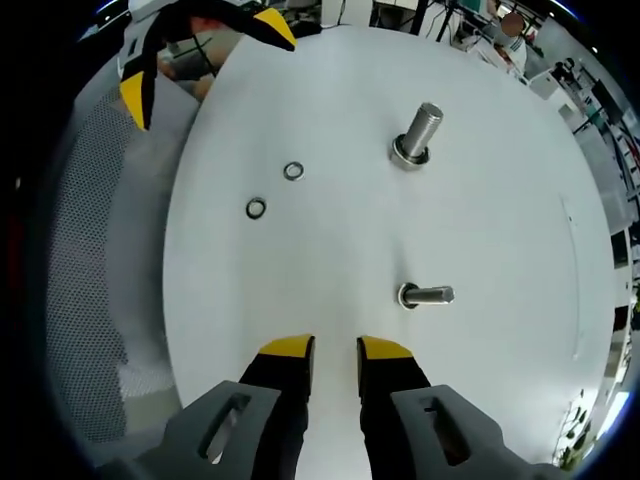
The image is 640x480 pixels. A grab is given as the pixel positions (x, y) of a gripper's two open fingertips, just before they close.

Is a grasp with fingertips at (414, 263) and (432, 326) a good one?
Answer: Yes

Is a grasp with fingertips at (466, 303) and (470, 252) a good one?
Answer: No

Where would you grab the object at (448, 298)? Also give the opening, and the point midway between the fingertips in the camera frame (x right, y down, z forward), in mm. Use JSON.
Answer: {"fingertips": [[399, 280], [445, 307]], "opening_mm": 38, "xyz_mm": [59, 31, 119]}

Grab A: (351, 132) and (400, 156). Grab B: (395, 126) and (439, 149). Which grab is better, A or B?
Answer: B

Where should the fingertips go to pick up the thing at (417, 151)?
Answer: [[396, 123], [439, 149]]

